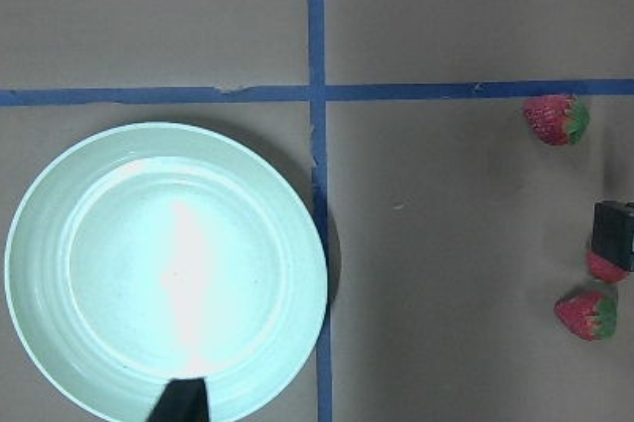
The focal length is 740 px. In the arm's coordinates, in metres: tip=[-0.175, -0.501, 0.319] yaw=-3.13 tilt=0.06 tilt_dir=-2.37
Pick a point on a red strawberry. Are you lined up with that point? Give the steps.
Red strawberry: at (558, 117)
Spot straight below the gripper: (385, 195)
Offset right in the image ≈ 0.102 m
Offset up in the image ≈ 0.049 m
Image right, in the arm's axes = (cos(yaw), sin(yaw)) = (cos(-3.13), sin(-3.13)) = (-1.000, -0.012)
Image up, in the arm's axes = (-sin(yaw), cos(yaw)) = (0.012, -1.000)
Move = offset right × image right + offset up × image up = 0.102 × (-1.000, -0.012) + 0.049 × (0.012, -1.000) = (-0.101, -0.050) m
New position = tip + move = (-0.175, -0.501) + (-0.101, -0.050) = (-0.276, -0.551) m
Distance to move = √((-0.101)² + (-0.050)²) = 0.113 m
Lined up (within 0.02 m)? 0.113 ≥ 0.02, so no
